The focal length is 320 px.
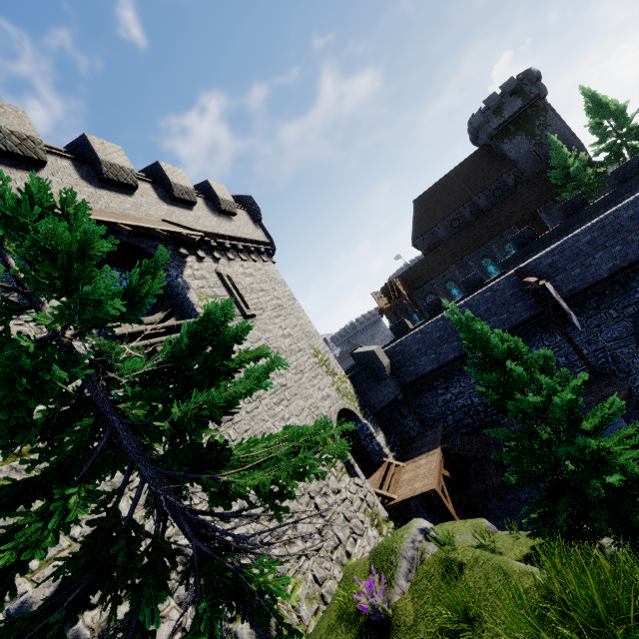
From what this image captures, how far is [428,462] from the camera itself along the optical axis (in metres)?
14.6

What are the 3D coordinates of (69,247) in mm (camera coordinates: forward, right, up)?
(3564, -2790, 808)

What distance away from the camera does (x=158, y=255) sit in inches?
198

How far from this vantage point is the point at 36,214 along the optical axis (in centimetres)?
400

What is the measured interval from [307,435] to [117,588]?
2.61 metres

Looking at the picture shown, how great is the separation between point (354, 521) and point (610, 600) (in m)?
8.52

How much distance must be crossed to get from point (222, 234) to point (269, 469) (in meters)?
14.0

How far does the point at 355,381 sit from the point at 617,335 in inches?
538

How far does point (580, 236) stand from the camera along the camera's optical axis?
634 inches

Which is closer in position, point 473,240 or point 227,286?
point 227,286

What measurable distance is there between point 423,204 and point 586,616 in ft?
161

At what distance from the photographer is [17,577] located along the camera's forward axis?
17.0ft

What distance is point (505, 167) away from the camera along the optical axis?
133 feet

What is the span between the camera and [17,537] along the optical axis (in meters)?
3.26

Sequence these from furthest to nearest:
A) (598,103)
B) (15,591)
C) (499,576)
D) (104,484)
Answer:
(598,103) > (104,484) > (499,576) > (15,591)

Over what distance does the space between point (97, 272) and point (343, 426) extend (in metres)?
3.61

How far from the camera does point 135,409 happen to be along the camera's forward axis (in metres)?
4.84

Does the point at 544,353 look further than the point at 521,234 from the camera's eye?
No

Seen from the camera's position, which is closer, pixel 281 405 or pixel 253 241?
pixel 281 405

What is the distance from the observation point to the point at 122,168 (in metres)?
11.7

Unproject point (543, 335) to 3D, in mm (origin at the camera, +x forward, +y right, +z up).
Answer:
(17672, 12398, -911)

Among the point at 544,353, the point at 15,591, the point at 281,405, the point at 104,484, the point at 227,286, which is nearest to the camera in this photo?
the point at 15,591

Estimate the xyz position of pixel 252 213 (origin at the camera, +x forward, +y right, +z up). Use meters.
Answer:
(19.58, -4.13, 6.52)
